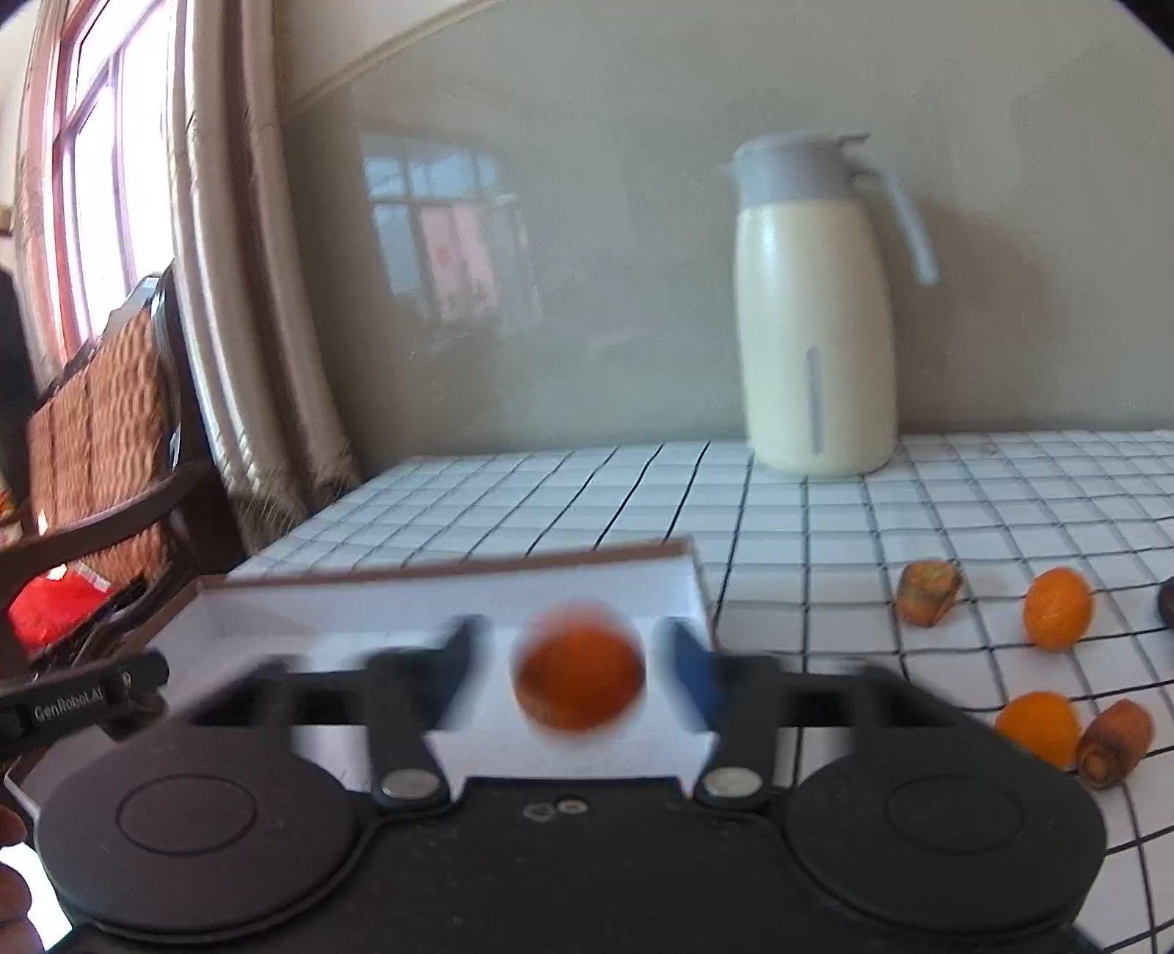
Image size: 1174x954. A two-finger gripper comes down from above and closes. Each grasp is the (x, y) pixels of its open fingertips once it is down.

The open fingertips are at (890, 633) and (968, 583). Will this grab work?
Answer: Yes

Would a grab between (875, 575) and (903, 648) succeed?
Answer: No

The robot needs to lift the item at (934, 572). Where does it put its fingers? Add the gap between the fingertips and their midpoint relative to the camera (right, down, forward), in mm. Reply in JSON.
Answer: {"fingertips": [[878, 594], [977, 610]], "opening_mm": 55, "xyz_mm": [174, 52, 227]}

